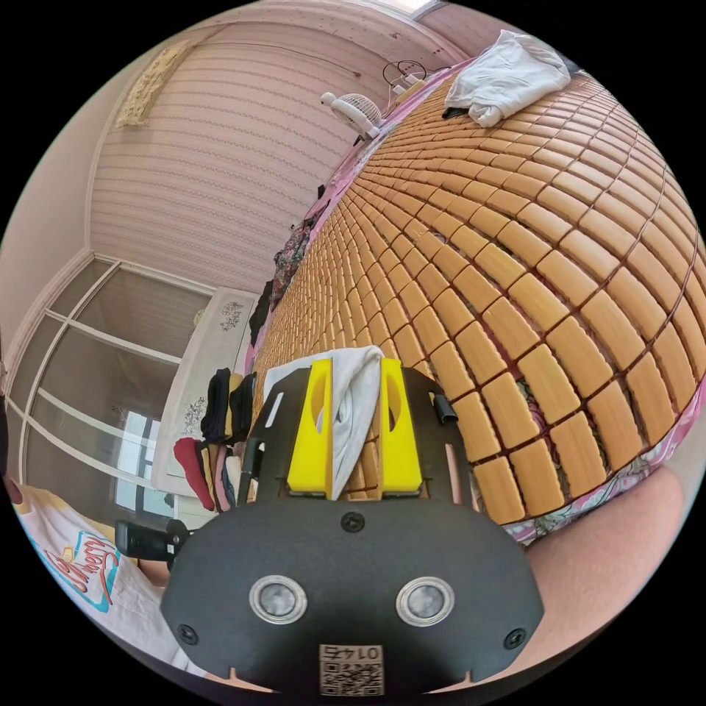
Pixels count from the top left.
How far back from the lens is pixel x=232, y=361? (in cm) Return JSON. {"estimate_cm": 152.8}
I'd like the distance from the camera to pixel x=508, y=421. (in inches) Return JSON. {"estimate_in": 3.7}
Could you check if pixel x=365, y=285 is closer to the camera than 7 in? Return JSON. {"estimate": false}
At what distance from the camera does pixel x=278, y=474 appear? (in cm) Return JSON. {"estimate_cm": 6.1}
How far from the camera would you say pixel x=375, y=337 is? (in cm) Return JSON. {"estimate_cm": 22.0}
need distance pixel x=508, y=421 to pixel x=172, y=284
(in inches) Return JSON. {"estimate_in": 109.2}
